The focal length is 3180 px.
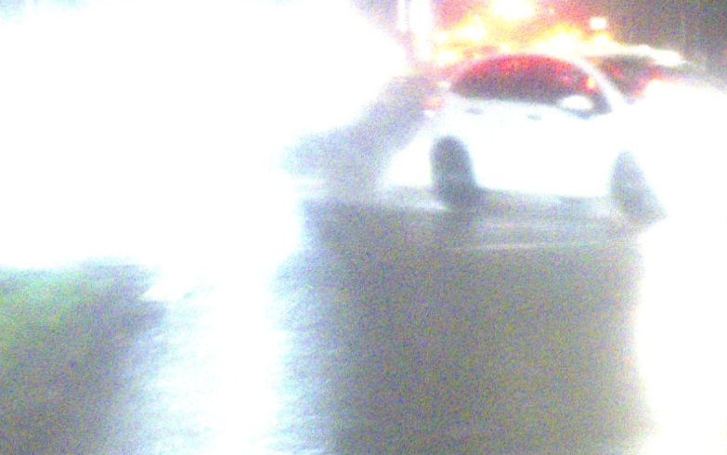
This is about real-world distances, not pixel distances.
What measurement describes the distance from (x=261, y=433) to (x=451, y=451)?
91 cm

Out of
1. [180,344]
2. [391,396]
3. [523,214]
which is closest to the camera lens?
[391,396]

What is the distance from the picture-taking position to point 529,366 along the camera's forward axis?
15509 mm

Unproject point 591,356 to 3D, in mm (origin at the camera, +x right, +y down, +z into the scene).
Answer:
(1127, 632, 15690)

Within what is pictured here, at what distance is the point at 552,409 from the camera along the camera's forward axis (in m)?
13.5

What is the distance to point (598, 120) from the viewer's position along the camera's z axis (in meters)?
28.0

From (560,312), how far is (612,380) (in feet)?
13.0

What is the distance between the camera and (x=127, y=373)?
15115mm

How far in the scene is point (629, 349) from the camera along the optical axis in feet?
52.6

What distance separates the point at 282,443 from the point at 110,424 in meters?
0.94

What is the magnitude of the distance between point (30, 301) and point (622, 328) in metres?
3.25

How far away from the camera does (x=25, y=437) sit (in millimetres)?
12727

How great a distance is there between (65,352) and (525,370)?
7.16 ft

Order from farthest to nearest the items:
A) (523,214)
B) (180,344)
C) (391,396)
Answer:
(523,214)
(180,344)
(391,396)

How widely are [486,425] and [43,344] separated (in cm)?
254

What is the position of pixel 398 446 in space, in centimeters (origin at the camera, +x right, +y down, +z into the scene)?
(14, 86, 1263)

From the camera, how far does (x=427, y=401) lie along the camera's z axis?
1401cm

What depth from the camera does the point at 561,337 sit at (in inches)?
673

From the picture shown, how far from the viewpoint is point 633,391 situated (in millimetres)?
14655

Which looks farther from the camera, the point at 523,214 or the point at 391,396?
the point at 523,214

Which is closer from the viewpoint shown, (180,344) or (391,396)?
(391,396)

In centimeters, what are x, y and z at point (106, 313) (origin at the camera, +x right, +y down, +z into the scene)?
(-134, 44, 1671)
